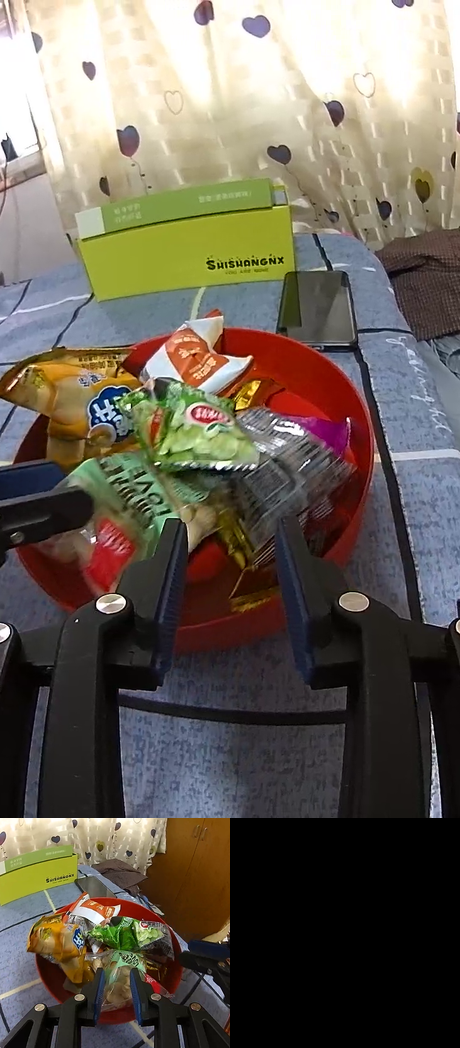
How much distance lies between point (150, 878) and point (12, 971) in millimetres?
1086

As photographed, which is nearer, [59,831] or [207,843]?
[59,831]

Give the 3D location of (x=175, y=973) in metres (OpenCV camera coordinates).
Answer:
(0.087, 0.057, 0.169)

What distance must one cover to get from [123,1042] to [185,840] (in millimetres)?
1020

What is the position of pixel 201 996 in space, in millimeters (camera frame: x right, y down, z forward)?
(159, 116, 185)

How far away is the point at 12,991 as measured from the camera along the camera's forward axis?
0.148 meters

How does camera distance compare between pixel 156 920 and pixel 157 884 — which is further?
pixel 157 884

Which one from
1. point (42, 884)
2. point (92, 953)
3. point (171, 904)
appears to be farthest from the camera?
point (171, 904)

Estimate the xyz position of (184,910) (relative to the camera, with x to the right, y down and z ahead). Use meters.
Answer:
(0.511, -0.172, 0.870)

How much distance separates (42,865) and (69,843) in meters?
0.374

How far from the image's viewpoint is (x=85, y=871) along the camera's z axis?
1.571ft

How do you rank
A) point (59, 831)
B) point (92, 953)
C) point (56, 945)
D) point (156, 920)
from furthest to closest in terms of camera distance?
point (59, 831)
point (156, 920)
point (92, 953)
point (56, 945)

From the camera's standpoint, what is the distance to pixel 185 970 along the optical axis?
0.742 feet

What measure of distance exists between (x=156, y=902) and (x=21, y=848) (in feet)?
3.395

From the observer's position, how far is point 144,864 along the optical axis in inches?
34.34

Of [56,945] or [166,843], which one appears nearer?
[56,945]

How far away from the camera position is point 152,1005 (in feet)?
0.238

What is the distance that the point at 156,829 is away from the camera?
2.203ft

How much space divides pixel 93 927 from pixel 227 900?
844 millimetres

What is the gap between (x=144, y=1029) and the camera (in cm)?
14.5

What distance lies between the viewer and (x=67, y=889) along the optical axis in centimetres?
36.8

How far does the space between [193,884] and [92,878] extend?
69.5 cm

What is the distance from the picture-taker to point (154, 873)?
37.34 inches
